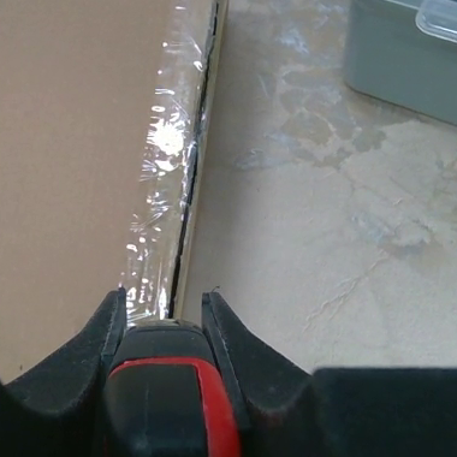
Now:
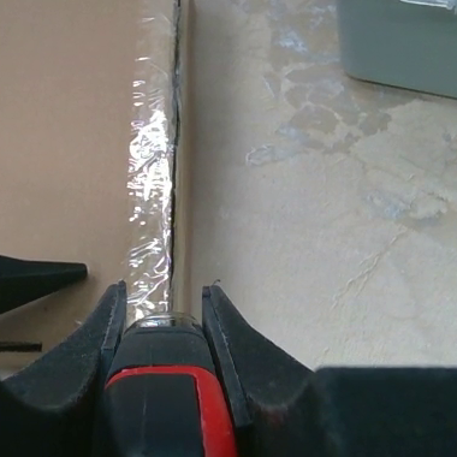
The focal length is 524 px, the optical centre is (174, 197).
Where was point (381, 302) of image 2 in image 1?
[354, 328]
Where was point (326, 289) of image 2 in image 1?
[300, 308]
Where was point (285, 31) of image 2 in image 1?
[287, 27]
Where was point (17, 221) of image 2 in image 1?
out of view
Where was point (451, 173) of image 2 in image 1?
[439, 202]
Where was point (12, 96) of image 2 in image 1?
out of view
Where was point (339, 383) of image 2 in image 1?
on the gripper
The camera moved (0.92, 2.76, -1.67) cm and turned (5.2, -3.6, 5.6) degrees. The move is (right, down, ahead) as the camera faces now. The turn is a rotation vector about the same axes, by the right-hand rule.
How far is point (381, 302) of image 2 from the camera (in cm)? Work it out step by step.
Same point in image 1: (354, 328)
Lens distortion: small
Corrected for the turn = (354, 328) rotated by (-5.2, 3.6, -5.6) degrees = (412, 363)
Shift in y = 363 - 302 = 61 px
Pixels from centre = 363 - 197 = 166 px
Depth = (focal length * move down - pixels from centre * move ahead) / shift = (524 * 2.76 - 166 * (-1.67)) / 61 = (1446.24 - (-277.22)) / 61 = 1723.46 / 61 = 28.3 cm
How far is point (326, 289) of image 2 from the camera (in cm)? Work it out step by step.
Same point in image 1: (300, 308)
Lens distortion: small
Corrected for the turn = (300, 308) rotated by (-5.2, 3.6, -5.6) degrees = (352, 346)
Shift in y = 346 - 289 = 57 px
Pixels from centre = 346 - 197 = 149 px
Depth = (focal length * move down - pixels from centre * move ahead) / shift = (524 * 2.76 - 149 * (-1.67)) / 57 = (1446.24 - (-248.83)) / 57 = 1695.07 / 57 = 29.7 cm
